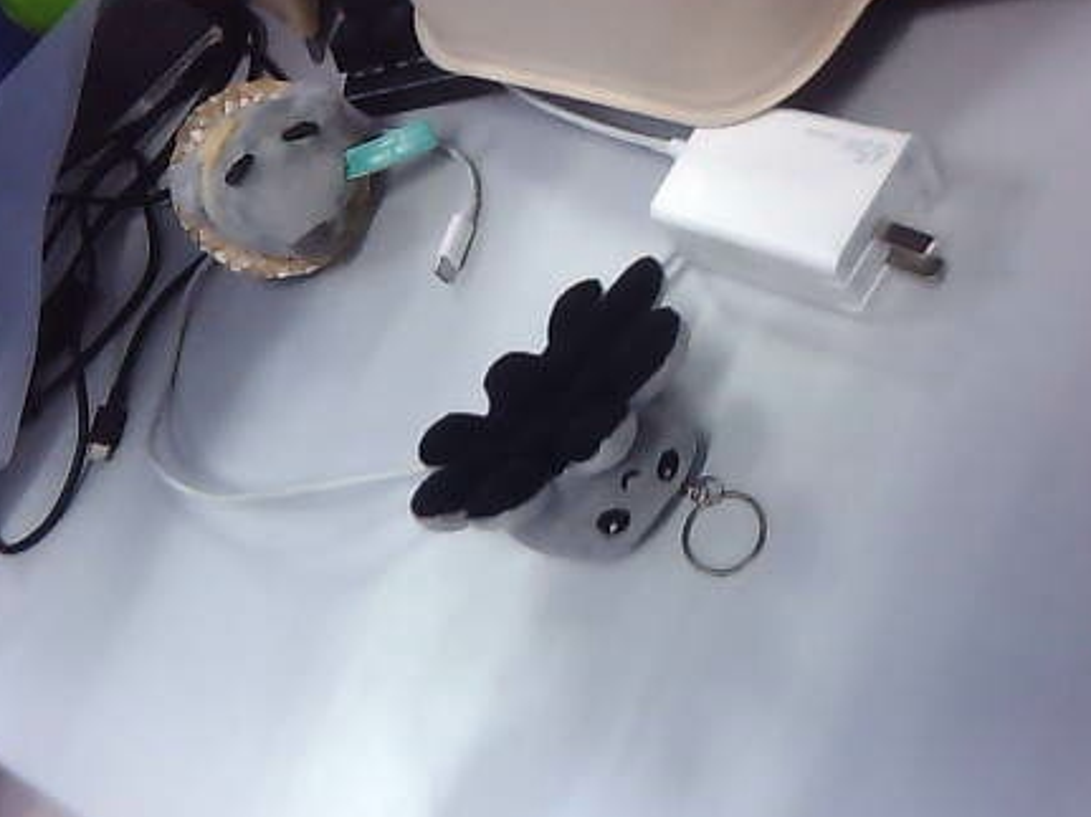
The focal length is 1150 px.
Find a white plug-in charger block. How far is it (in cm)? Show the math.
Location: (791, 198)
Opposite edges: (785, 298), (823, 117)
Size in the image = √((823 − 785)² + (298 − 117)²) = 185 px
Physical size ≈ 5.0 cm
Depth = focal length × physical size / size in the image = 1150 × 5.0 / 185 = 31.1 cm
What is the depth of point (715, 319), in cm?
35.3
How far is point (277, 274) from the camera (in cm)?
45.2
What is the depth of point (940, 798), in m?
0.272
